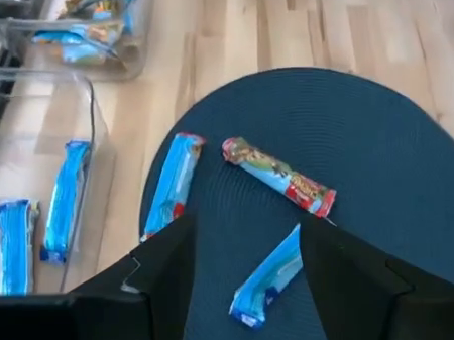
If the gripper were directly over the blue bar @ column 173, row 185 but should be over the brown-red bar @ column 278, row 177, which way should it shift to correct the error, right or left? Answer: Right
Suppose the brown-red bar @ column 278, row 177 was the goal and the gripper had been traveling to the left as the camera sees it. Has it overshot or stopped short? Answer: Overshot
